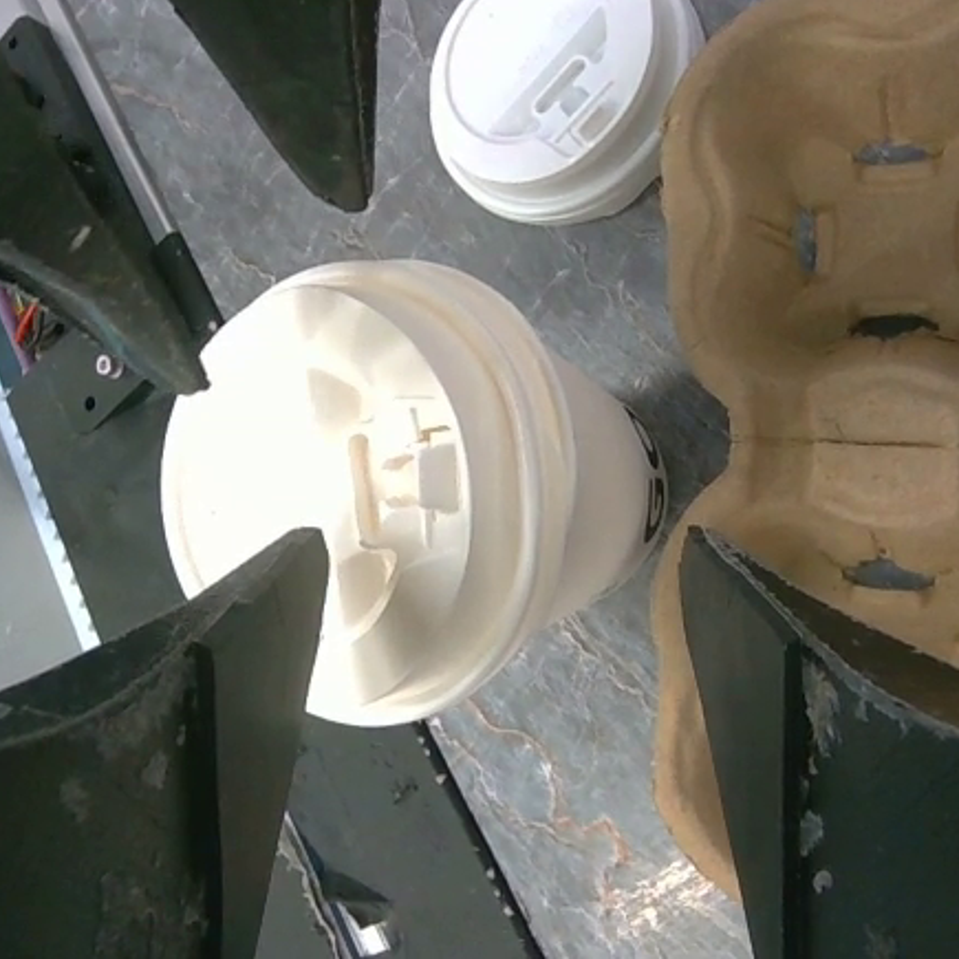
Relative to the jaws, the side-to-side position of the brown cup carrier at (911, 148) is 4.2 in to the right.
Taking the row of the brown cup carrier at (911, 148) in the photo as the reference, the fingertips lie below it.
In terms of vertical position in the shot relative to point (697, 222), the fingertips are further down.
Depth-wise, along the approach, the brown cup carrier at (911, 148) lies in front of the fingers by 4.7 in.
